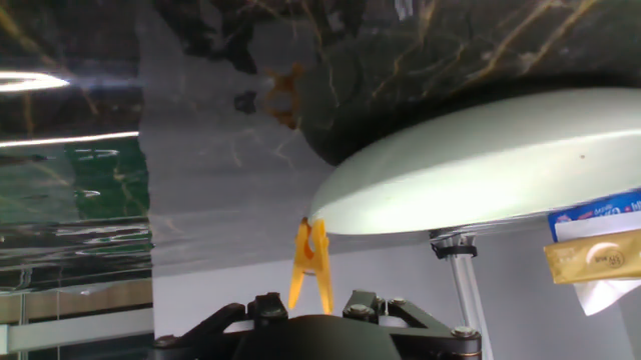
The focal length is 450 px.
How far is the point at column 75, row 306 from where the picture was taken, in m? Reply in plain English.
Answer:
The z-distance from the camera to the point at column 75, row 306 is 1.827m.
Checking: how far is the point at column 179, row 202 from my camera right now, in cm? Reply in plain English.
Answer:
The depth of the point at column 179, row 202 is 28.2cm.
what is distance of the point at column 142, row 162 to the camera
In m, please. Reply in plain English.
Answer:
The depth of the point at column 142, row 162 is 0.202m.
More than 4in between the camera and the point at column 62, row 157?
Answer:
Yes.
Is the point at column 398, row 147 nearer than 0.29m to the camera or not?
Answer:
Yes.
